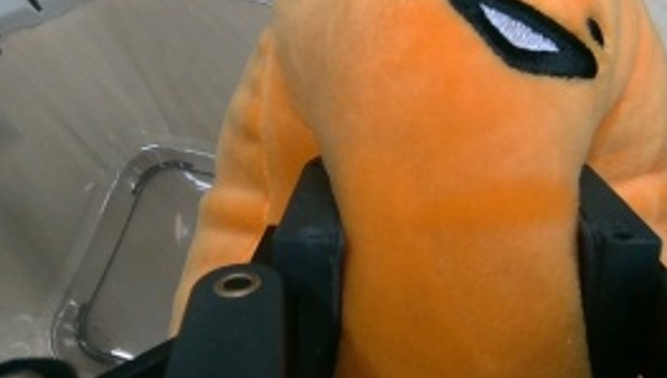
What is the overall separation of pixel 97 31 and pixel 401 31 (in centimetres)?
19.9

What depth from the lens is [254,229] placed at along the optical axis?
0.375 ft

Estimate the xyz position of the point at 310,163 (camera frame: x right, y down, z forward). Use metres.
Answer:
(-0.004, -0.004, 0.095)

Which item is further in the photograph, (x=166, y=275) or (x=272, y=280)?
(x=166, y=275)

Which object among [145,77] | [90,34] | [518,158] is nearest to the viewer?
[518,158]

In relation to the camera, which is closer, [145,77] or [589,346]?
[589,346]

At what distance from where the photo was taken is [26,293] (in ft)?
0.95

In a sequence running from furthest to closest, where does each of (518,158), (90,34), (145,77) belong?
(145,77), (90,34), (518,158)

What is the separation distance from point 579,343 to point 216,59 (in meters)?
0.21

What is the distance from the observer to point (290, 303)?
73mm

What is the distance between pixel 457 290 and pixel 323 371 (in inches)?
0.89

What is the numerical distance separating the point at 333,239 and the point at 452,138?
2.1 centimetres

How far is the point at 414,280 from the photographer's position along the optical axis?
73 millimetres

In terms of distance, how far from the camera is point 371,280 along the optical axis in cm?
7.5

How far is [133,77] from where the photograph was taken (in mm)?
280

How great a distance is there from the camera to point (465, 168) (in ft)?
0.23

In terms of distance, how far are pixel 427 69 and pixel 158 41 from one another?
7.81 inches

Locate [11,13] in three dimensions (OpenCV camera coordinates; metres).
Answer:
(-0.114, -0.063, 0.206)

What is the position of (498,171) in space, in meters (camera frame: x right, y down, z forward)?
(0.022, -0.002, 0.070)

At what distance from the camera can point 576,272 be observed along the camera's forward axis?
0.07 m

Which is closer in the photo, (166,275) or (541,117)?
(541,117)

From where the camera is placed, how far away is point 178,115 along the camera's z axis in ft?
1.03

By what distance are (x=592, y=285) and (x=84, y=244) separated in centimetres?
27.7
